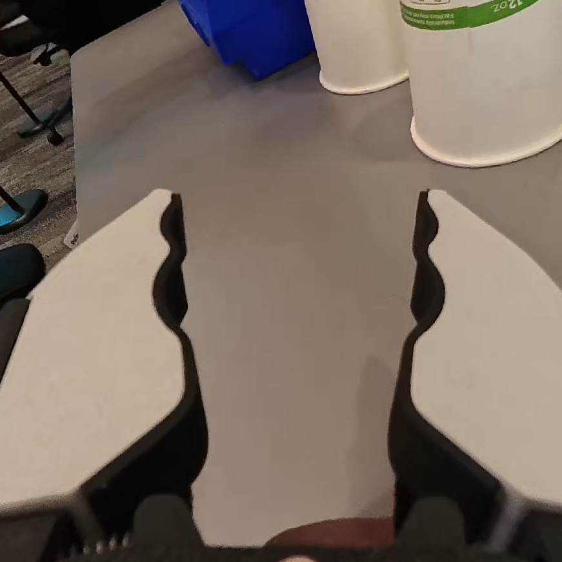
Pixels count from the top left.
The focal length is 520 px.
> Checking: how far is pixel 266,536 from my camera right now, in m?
~0.183 m
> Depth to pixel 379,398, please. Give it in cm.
~19.7 cm
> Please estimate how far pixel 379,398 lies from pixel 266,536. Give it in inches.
~2.4 in
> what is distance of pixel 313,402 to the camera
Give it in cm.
~20.7 cm
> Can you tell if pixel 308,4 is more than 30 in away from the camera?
no
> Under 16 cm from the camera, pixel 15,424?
yes
